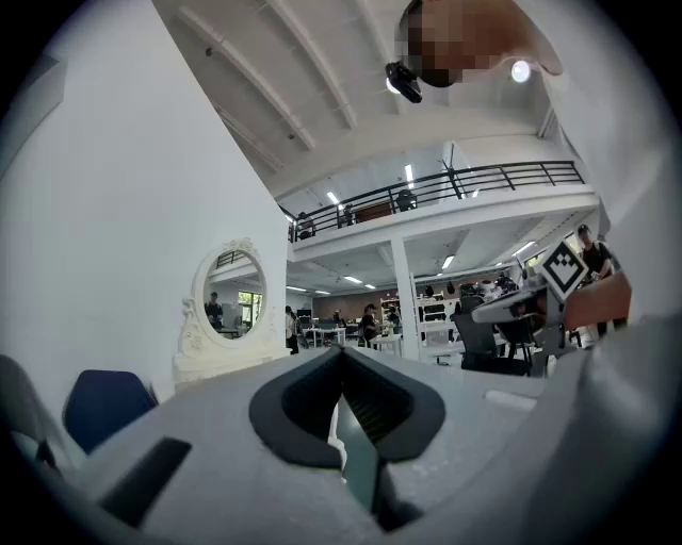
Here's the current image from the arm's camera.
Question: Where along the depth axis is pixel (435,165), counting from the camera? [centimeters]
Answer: It's about 405.8 cm away.

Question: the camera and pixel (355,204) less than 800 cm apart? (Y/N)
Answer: Y

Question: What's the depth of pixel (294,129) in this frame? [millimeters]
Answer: Its depth is about 3469 mm.

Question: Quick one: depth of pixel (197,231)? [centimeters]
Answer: 70.7 cm.

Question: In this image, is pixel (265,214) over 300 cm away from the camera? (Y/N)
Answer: N

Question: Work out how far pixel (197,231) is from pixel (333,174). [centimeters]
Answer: Best guess: 428.2 cm.

